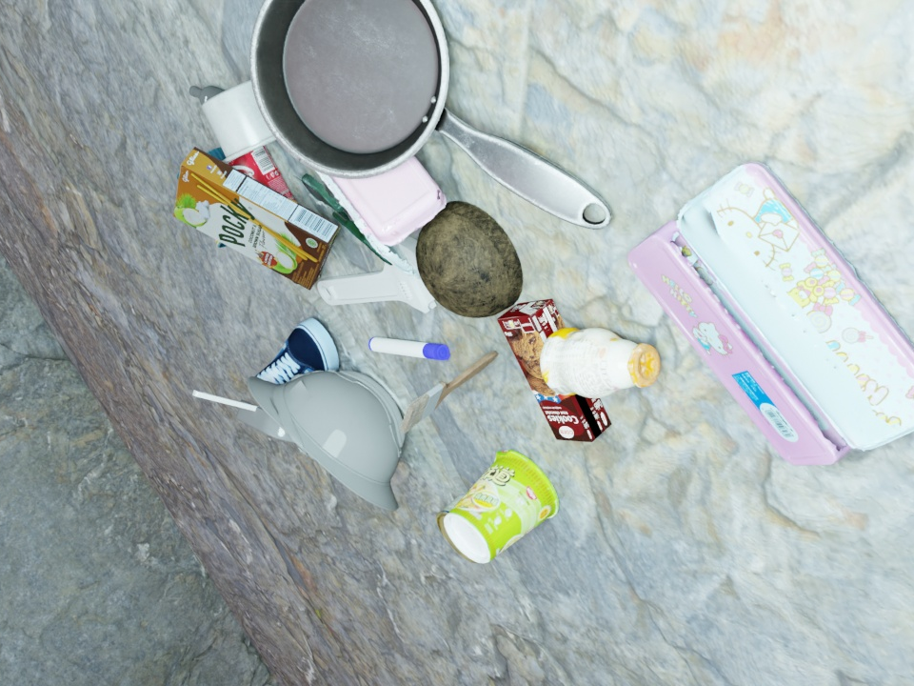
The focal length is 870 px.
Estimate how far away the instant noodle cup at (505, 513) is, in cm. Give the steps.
Edges: (456, 551), (539, 467)
Actual size ≈ 13.6 cm
Size in pixels = √((539 - 456)² + (551 - 467)²) = 118 px
Distance from the camera = focal length × actual size / size in pixels = 870 × 13.6 / 118 = 100.3 cm
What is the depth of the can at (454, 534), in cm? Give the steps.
Edges: (438, 512), (478, 561)
Actual size ≈ 8.5 cm
Size in pixels = √((478 - 438)² + (561 - 512)²) = 63 px
Distance from the camera = focal length × actual size / size in pixels = 870 × 8.5 / 63 = 117.4 cm
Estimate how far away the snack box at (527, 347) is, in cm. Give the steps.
Edges: (521, 303), (590, 441)
Actual size ≈ 15.1 cm
Size in pixels = √((590 - 521)² + (441 - 303)²) = 154 px
Distance from the camera = focal length × actual size / size in pixels = 870 × 15.1 / 154 = 85.3 cm
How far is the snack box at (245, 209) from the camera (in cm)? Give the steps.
Edges: (178, 179), (324, 260)
Actual size ≈ 19.6 cm
Size in pixels = √((324 - 178)² + (260 - 179)²) = 167 px
Distance from the camera = focal length × actual size / size in pixels = 870 × 19.6 / 167 = 102.1 cm
